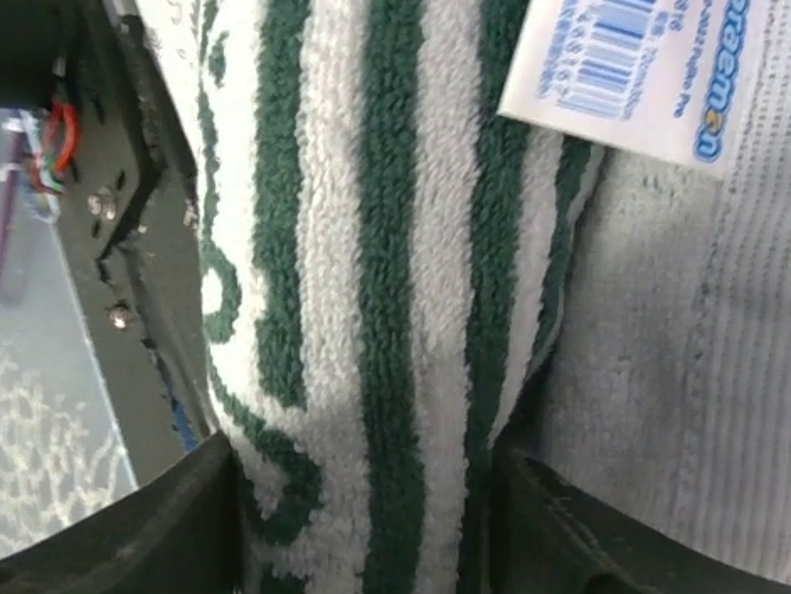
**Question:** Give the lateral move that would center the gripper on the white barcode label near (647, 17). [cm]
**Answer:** 4 centimetres to the right or so.

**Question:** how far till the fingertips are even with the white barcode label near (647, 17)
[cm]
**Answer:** 2 centimetres forward.

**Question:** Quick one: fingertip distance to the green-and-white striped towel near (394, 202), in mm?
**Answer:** That's about 58 millimetres.

